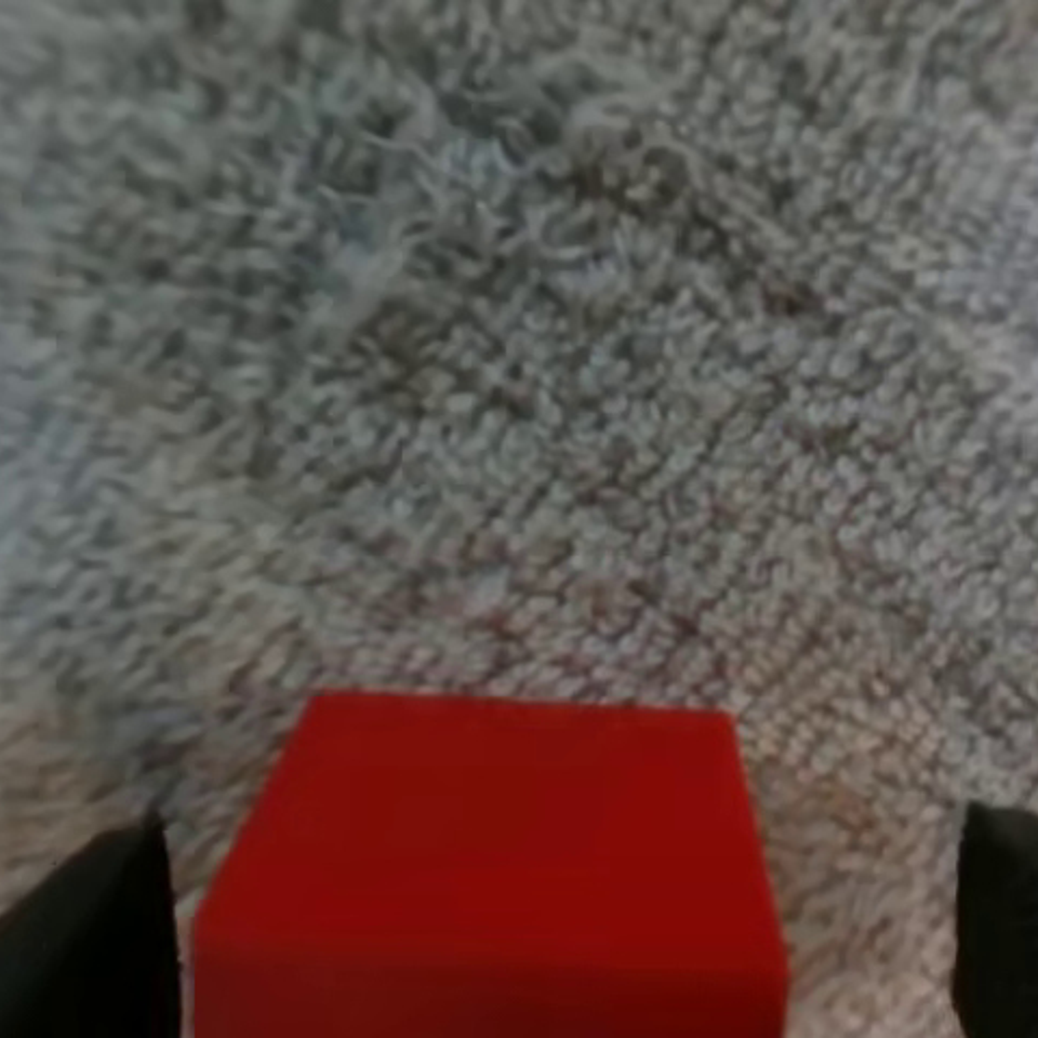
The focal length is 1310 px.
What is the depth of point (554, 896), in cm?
9.3
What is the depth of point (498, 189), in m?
0.110
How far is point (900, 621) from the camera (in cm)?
11.8
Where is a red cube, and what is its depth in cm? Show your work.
Location: (455, 866)
Endpoints: (223, 865), (762, 865)
Apparent size = 762 - 223 = 539 px
Physical size ≈ 3.9 cm
Depth = focal length · physical size / apparent size = 1310 · 3.9 / 539 = 9.5 cm
